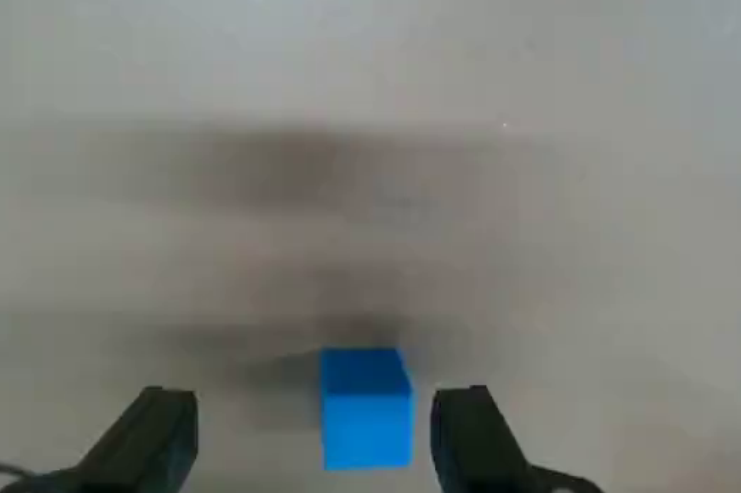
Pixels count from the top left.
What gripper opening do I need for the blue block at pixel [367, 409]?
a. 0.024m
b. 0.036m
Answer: b. 0.036m
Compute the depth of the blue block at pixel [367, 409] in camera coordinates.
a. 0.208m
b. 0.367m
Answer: a. 0.208m
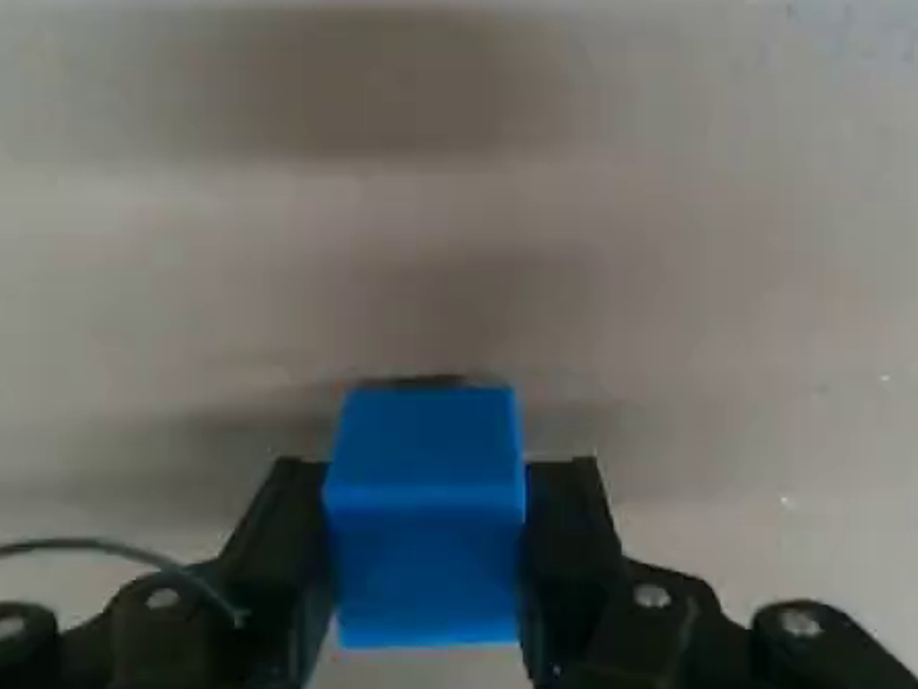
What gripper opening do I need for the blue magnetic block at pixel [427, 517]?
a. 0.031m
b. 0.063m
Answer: a. 0.031m
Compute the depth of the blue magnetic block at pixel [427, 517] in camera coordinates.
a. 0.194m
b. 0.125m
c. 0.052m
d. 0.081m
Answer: b. 0.125m
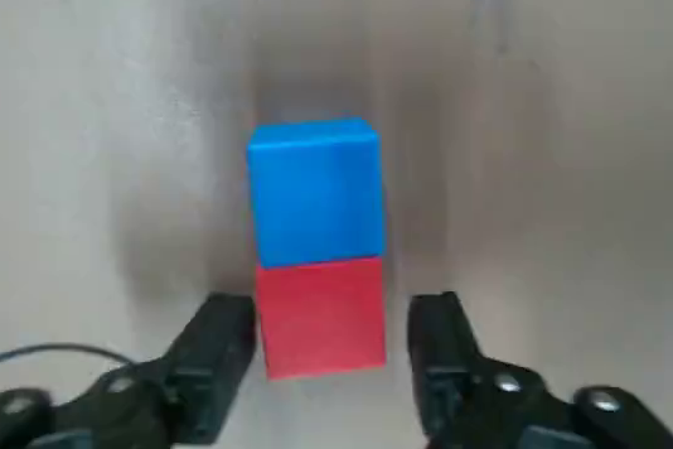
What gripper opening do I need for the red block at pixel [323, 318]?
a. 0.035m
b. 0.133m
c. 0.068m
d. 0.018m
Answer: a. 0.035m
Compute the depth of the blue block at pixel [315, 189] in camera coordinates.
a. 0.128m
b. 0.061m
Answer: a. 0.128m
